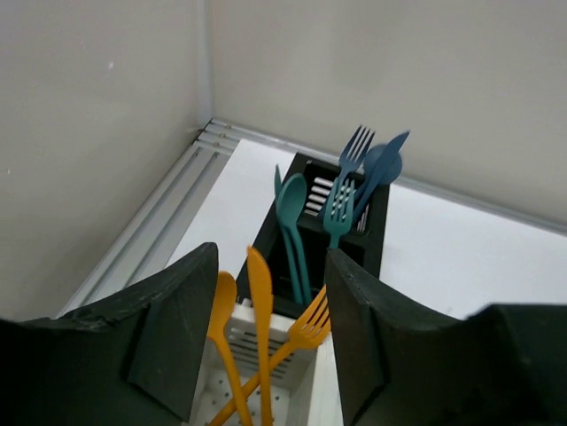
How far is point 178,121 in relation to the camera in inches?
21.53

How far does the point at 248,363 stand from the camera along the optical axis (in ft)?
0.92

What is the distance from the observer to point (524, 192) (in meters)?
0.60

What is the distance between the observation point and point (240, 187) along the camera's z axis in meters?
0.51

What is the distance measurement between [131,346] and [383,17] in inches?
20.75

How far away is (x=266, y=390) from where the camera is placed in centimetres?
22.8

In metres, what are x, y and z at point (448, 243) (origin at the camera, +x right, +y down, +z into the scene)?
(0.245, 0.041, 0.513)

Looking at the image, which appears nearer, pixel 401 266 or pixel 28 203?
pixel 28 203

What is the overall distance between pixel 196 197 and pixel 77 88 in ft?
0.70

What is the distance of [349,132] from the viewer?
606 mm

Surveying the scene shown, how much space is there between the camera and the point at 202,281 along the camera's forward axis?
0.13m

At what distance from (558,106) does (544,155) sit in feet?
0.28

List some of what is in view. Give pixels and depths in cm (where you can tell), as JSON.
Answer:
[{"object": "orange spoon", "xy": [220, 328], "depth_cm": 22.3}, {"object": "black container", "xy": [372, 232], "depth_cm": 31.4}, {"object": "teal fork", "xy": [339, 209], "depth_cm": 29.0}, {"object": "orange knife", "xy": [260, 319]}, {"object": "teal spoon", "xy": [291, 200], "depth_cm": 28.8}, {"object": "orange fork", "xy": [310, 330], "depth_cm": 22.9}]

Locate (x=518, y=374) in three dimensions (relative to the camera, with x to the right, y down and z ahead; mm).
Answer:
(23, 16, 34)

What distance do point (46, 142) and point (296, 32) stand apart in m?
0.38

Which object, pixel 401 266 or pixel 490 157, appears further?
pixel 490 157

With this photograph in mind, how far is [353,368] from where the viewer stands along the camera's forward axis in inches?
3.74

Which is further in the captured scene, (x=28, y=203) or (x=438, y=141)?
(x=438, y=141)
